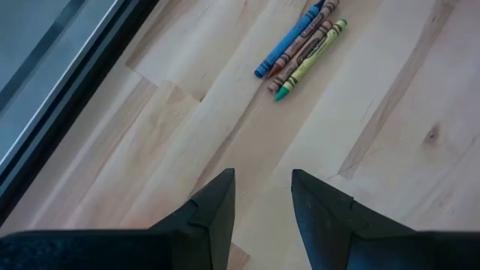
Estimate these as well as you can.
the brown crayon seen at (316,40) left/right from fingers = 5.4 cm right.
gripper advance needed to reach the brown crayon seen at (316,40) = 13.0 cm.
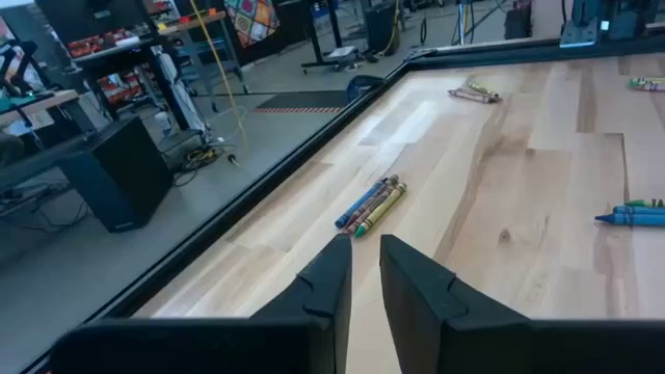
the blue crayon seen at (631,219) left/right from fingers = 22.0 cm right.
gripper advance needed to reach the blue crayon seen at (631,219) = 14.0 cm.
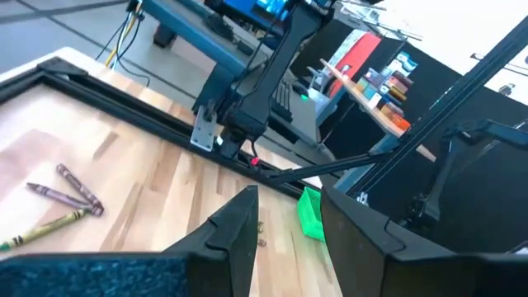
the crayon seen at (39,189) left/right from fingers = 29.9 cm left.
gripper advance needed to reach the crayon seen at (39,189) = 20.1 cm.
